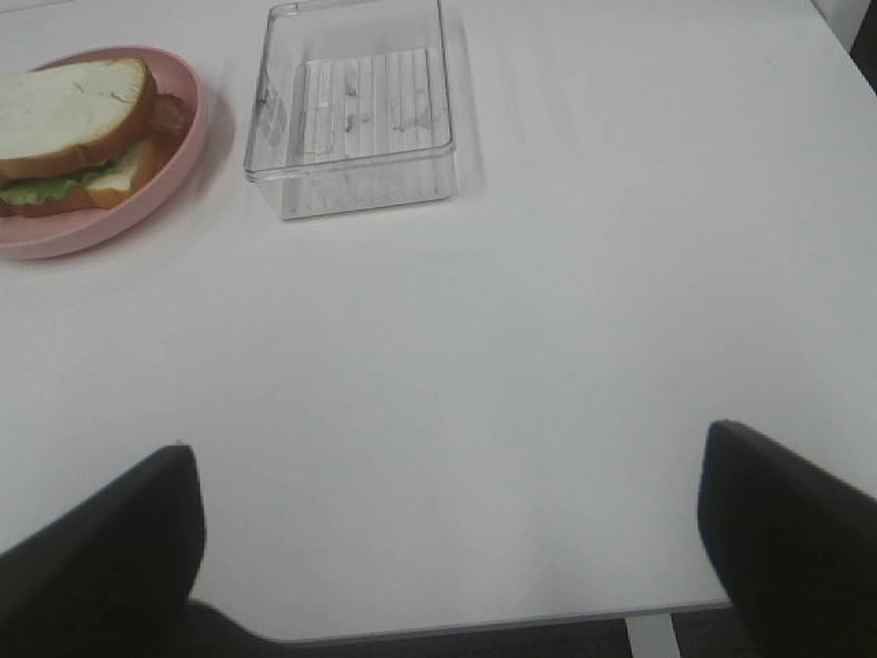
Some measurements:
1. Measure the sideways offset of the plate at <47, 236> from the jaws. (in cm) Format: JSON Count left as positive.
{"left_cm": 24}
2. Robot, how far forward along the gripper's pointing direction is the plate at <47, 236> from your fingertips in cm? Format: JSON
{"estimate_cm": 33}
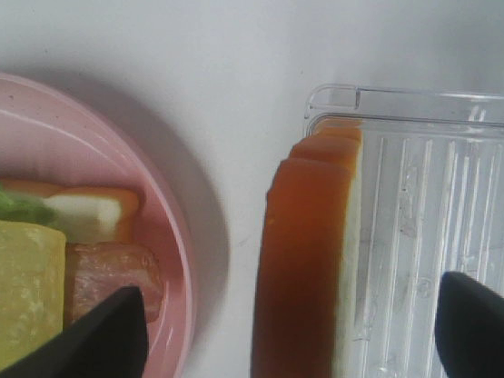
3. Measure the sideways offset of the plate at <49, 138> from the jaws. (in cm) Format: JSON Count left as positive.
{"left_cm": 12}
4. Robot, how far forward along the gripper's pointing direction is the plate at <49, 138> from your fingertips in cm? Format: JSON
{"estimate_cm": 14}
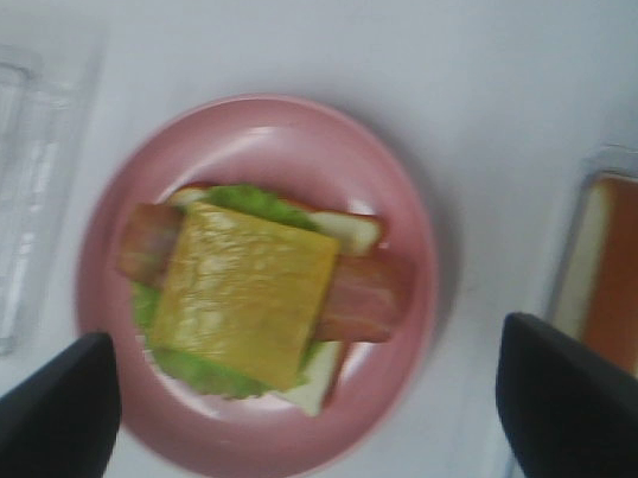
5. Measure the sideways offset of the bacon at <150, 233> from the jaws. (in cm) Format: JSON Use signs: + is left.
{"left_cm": 8}
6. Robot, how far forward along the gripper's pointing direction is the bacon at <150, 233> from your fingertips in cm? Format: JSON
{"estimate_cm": 21}
